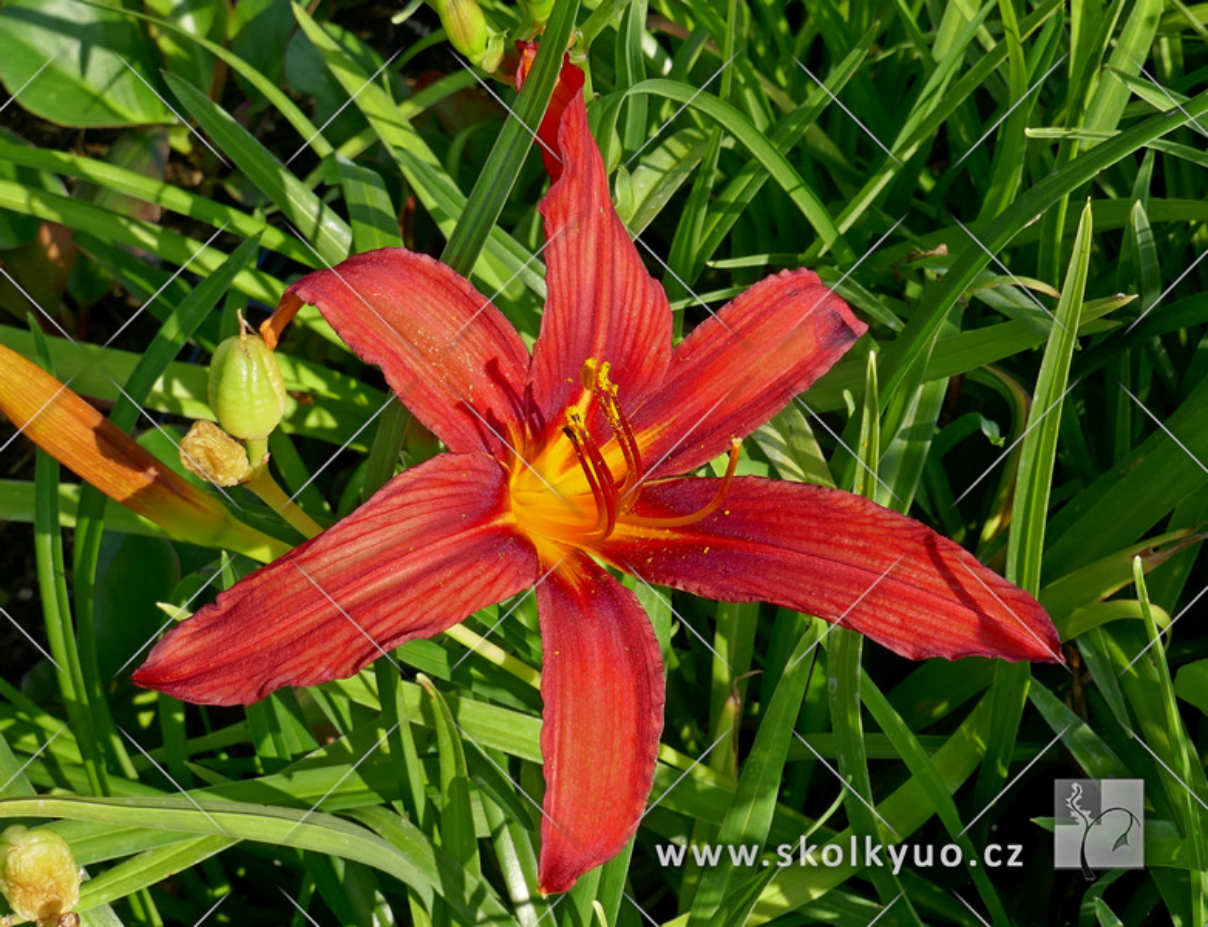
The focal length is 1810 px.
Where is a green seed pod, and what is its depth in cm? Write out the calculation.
Location: (246, 388)
Edge pixels: (238, 336), (254, 438)
Apparent size = √((254 − 238)² + (438 − 336)²) = 103 px
Physical size ≈ 1.4 cm
Depth = focal length × physical size ÷ apparent size = 1810 × 1.4 ÷ 103 = 24.6 cm
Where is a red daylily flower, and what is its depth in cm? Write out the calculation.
Location: (586, 498)
Edge pixels: (153, 652), (1031, 597)
Apparent size = √((1031 − 153)² + (652 − 597)²) = 880 px
Physical size ≈ 13.0 cm
Depth = focal length × physical size ÷ apparent size = 1810 × 13.0 ÷ 880 = 26.7 cm
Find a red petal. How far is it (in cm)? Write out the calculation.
Location: (836, 567)
Edge pixels: (635, 512), (1055, 629)
Apparent size = √((1055 − 635)² + (629 − 512)²) = 436 px
Physical size ≈ 6.4 cm
Depth = focal length × physical size ÷ apparent size = 1810 × 6.4 ÷ 436 = 26.6 cm
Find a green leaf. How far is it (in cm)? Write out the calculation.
Location: (269, 175)
Edge pixels: (169, 74), (346, 255)
Apparent size = √((346 − 169)² + (255 − 74)²) = 253 px
Physical size ≈ 4.7 cm
Depth = focal length × physical size ÷ apparent size = 1810 × 4.7 ÷ 253 = 33.6 cm
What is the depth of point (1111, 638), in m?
0.312
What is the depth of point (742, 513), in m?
0.276
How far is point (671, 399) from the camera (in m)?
0.291
